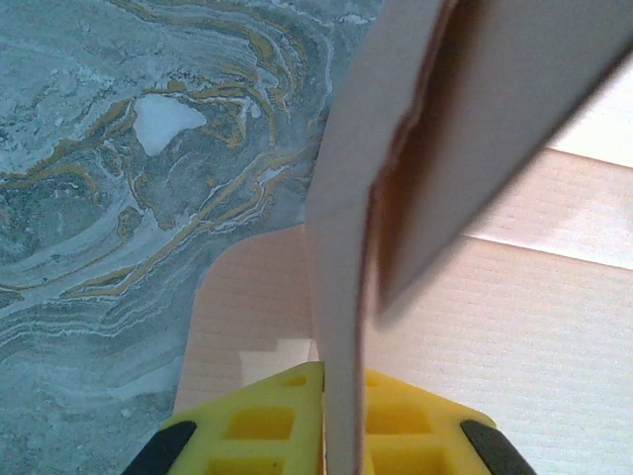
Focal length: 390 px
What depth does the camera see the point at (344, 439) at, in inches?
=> 2.4 in
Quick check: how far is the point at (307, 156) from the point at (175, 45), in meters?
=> 0.056 m
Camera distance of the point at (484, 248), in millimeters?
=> 135 mm
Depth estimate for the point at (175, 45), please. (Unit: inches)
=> 4.9 in
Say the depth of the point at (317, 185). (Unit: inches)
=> 5.1 in
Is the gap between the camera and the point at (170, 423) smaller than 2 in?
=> No
